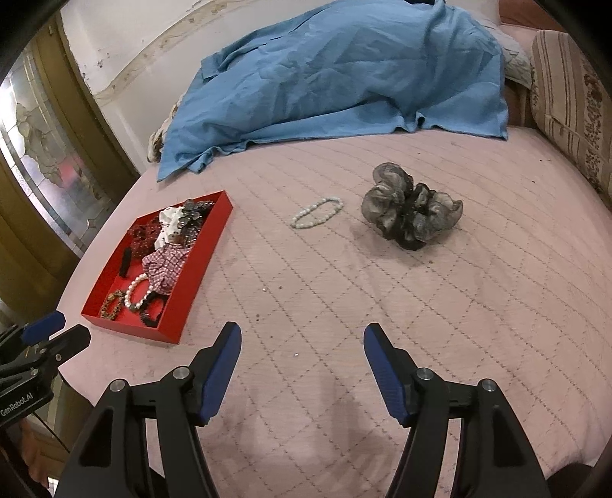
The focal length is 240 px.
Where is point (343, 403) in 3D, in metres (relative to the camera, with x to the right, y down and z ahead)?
(0.030, 0.102, 0.148)

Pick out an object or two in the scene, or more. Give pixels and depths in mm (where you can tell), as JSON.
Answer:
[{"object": "blue cloth", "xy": [337, 77], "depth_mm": 386}, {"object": "red tray", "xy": [199, 253], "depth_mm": 276}, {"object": "striped cushion", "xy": [574, 100]}, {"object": "grey sheer scrunchie", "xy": [411, 215], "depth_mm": 197}, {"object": "small white bead bracelet", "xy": [316, 213]}]

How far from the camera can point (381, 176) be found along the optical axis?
0.23m

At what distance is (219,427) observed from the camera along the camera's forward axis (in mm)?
154

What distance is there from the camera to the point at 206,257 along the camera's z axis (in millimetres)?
289

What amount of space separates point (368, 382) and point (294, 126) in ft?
1.75

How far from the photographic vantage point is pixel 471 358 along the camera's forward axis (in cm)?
13.6

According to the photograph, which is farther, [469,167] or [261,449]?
[469,167]

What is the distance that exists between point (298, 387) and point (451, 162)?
37.3 centimetres

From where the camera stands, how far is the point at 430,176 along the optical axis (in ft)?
0.94

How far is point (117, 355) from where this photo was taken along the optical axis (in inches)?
8.96

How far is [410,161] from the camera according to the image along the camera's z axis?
1.048ft

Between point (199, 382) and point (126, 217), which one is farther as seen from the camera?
point (126, 217)

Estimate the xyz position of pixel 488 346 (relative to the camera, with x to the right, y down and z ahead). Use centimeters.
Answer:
(15.0, 6.6, 13.5)

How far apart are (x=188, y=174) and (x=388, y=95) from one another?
1.749 ft

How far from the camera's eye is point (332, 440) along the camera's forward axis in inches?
5.17

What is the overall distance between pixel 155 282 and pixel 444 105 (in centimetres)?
65.0

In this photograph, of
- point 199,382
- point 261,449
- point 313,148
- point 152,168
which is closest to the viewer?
point 199,382
